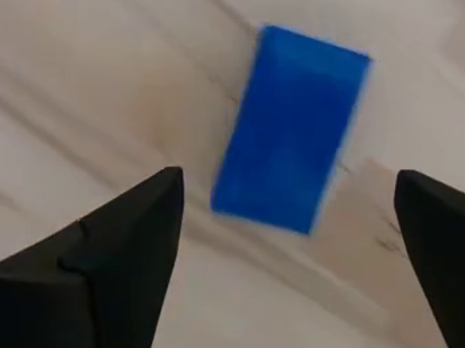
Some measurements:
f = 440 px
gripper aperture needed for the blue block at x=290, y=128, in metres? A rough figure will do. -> About 0.03 metres across.
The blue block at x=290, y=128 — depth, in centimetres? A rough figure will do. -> Around 13 centimetres.
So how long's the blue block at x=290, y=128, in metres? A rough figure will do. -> It's 0.06 metres long.
